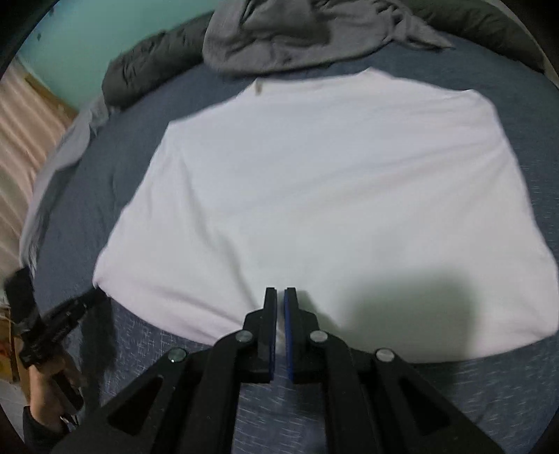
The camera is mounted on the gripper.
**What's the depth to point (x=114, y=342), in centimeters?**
About 19.7 centimeters

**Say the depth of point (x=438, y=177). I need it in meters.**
About 0.139 meters

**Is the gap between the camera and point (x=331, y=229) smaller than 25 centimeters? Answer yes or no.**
Yes

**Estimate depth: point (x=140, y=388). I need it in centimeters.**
About 4.7 centimeters

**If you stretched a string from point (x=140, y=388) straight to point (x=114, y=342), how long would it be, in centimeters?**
About 24.4 centimeters

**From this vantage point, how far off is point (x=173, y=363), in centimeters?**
About 6.2 centimeters

